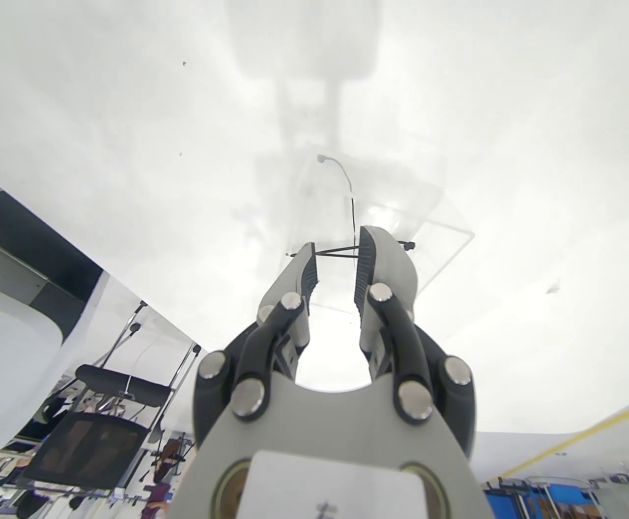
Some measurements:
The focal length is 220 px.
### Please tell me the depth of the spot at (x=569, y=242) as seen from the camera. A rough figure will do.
16 cm

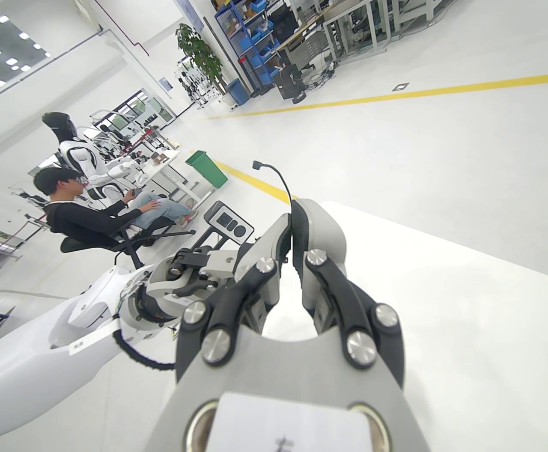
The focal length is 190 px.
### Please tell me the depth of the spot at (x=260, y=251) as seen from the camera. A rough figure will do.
9 cm

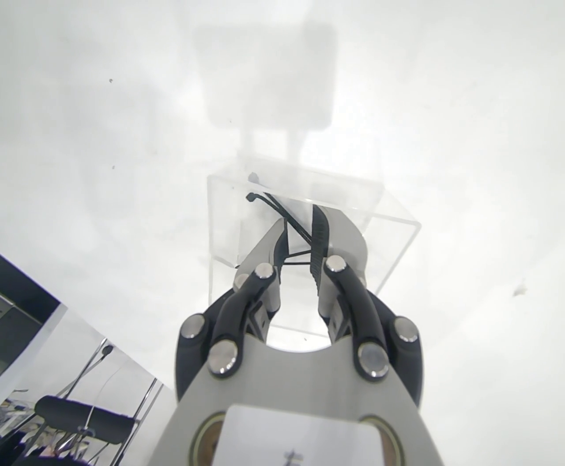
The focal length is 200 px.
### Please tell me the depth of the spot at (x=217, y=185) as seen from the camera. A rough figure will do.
13 cm

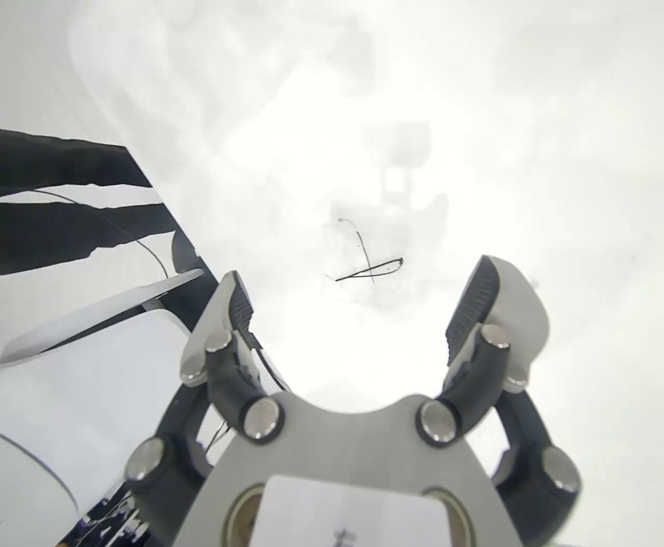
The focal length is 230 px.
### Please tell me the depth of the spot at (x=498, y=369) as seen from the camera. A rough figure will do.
6 cm

